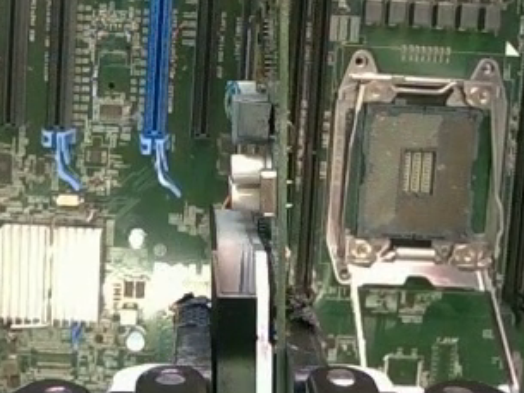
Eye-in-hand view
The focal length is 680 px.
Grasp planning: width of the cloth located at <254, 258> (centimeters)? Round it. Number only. Can't see any cloth
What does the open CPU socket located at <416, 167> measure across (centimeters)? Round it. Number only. 8
